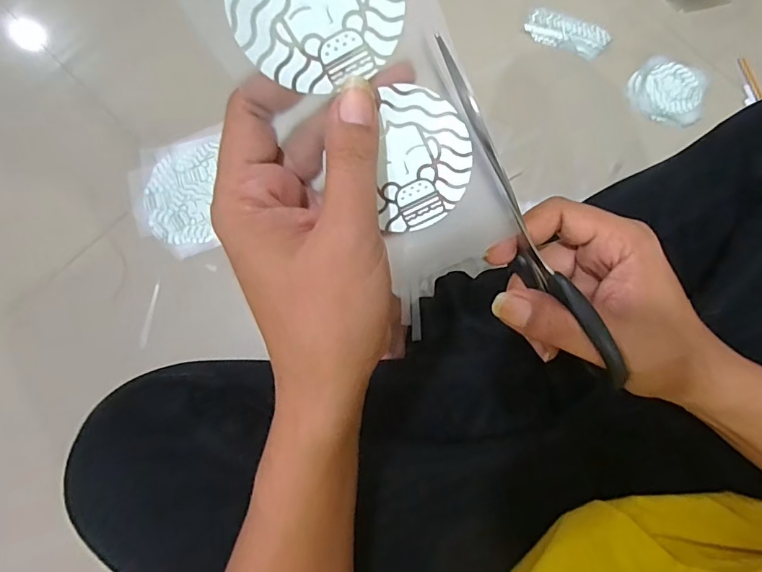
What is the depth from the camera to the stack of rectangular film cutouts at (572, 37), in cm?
64.2
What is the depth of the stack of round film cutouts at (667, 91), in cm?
63.4
